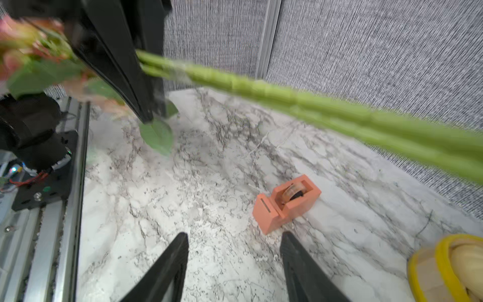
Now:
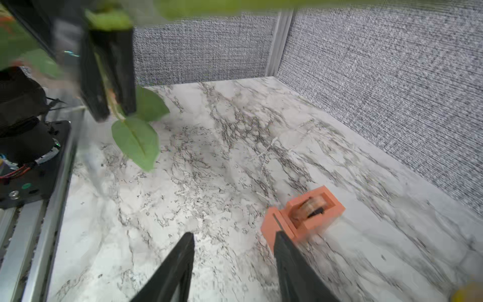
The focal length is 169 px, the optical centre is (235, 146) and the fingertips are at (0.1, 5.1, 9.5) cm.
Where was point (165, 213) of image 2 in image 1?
[170, 206]
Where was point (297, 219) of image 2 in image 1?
[283, 204]
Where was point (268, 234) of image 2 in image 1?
[259, 218]
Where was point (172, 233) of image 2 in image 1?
[177, 221]
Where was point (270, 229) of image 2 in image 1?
[260, 213]
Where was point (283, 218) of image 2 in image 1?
[270, 202]
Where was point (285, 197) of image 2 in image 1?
[273, 187]
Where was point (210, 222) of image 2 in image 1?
[209, 211]
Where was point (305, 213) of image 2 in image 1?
[287, 197]
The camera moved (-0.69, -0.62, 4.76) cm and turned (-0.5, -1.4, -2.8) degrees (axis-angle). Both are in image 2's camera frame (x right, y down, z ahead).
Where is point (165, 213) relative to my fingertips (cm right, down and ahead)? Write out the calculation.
Same point in image 1: (170, 206)
Lens distortion: small, but non-square pixels can throw off triangulation
Depth by eye: about 27.4 cm
Right of the camera: about -11.4 cm
Down from the camera: about 10.1 cm
From the fingertips = (right, down, depth) - fingertips = (-11.4, 10.1, 27.4) - (0.1, 5.1, 9.5) = (-11.5, 5.0, 17.9) cm
Would closing now pinch that exact spot? no
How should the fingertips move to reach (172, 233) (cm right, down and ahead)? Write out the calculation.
Same point in image 1: (177, 221)
Lens distortion: small
Corrected for the turn = (177, 221) rotated by (0.5, 1.4, 2.8) degrees = (178, 216)
Parallax in y = 216 - 233 = -17 px
Pixels from centre = 216 - 146 = 70 px
Depth = (focal length * move down - pixels from centre * move ahead) / parallax = (169 * (-0.62) - 70 * 4.76) / (-17) = (-104.78 - 333.2) / (-17) = -437.98 / (-17) = 25.8 cm
Right of the camera: about -9.7 cm
Down from the camera: about 12.4 cm
From the fingertips = (right, down, depth) - fingertips = (-9.7, 12.4, 25.8) - (0.1, 5.1, 9.5) = (-9.8, 7.3, 16.3) cm
Would closing now pinch that exact spot? no
